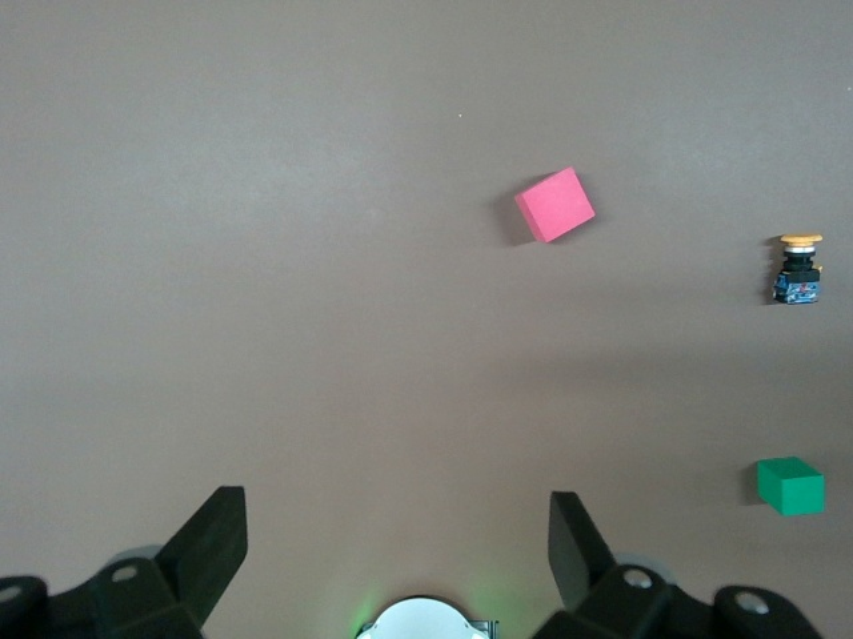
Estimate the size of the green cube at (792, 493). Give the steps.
Real span ≈ 6.8 cm
Opposite edges: (789, 458), (794, 514)
Span in pixels = √((794 - 789)² + (514 - 458)²) = 56 px
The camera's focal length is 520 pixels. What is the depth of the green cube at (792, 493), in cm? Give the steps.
Depth = focal length · real span / span in pixels = 520 · 6.8 / 56 = 63.1 cm
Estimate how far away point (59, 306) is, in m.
0.650
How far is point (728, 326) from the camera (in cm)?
63.0
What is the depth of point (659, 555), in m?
0.691
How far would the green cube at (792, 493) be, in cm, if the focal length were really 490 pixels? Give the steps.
Depth = focal length · real span / span in pixels = 490 · 6.8 / 56 = 59.5 cm
